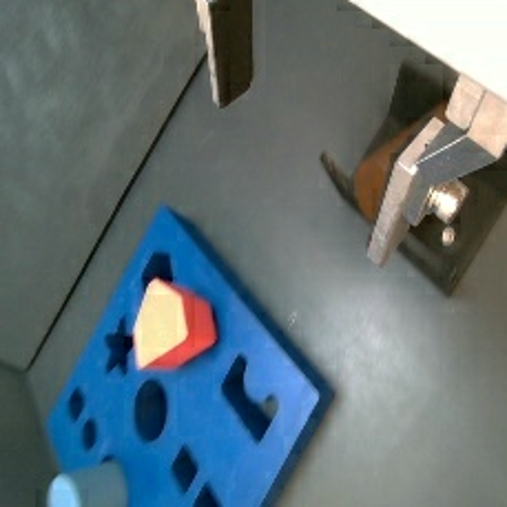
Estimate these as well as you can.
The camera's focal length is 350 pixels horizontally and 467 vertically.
<question>To pick up the red-and-white pentagonal peg @ [173, 324], how wide is it across? [cm] No need to be exact. Number only.</question>
<answer>6</answer>
<question>Give the depth of the red-and-white pentagonal peg @ [173, 324] relative to the camera. [cm] No need to be exact. Number only.</question>
<answer>28</answer>
